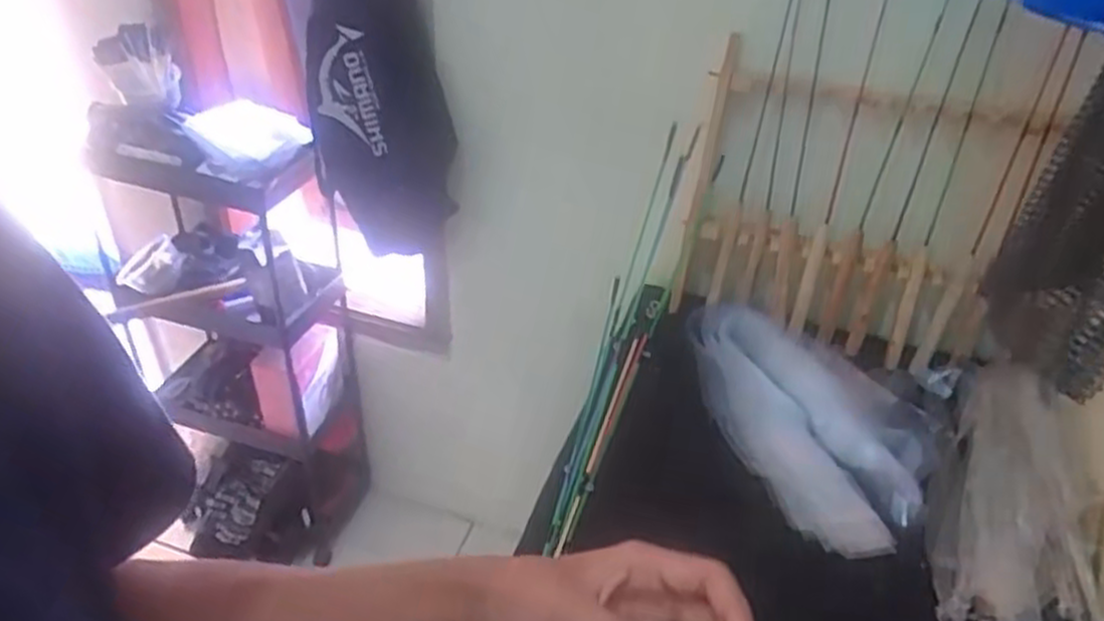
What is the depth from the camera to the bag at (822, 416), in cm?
95.7
